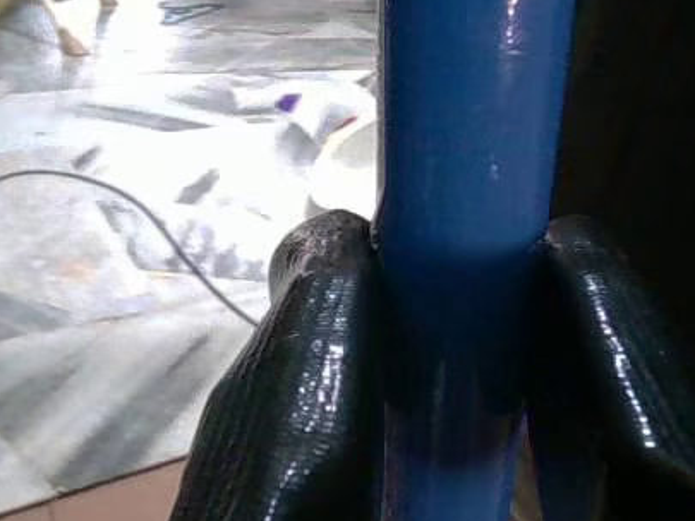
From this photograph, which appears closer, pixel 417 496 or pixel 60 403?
pixel 417 496

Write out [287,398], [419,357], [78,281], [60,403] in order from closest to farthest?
1. [287,398]
2. [419,357]
3. [60,403]
4. [78,281]

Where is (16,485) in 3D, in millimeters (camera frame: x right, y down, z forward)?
(-439, 297, 984)

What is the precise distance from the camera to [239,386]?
0.215ft

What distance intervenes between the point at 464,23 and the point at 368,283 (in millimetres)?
29

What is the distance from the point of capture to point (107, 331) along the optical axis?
3.979 ft

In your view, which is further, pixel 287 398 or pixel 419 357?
pixel 419 357

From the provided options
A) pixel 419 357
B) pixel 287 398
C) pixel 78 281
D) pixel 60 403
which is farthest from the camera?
pixel 78 281

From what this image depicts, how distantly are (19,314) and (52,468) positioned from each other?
329 millimetres

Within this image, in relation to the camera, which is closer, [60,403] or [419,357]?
[419,357]

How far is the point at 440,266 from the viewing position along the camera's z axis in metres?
0.08

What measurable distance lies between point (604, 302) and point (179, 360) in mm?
1163

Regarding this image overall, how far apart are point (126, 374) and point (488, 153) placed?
3.769 feet

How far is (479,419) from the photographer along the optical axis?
92 mm

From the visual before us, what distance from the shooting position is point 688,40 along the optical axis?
0.86 metres

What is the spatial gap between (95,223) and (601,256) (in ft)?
4.83

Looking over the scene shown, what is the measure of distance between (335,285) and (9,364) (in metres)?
1.20

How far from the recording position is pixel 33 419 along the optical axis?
1064mm

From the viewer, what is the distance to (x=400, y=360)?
0.286ft

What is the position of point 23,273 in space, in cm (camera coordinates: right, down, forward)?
(-58.6, 2.0, 130.8)

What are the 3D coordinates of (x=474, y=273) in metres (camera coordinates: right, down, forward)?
(0.014, 0.001, 0.080)

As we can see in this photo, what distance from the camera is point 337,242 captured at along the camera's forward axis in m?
0.08

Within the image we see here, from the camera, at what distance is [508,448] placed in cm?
9.8
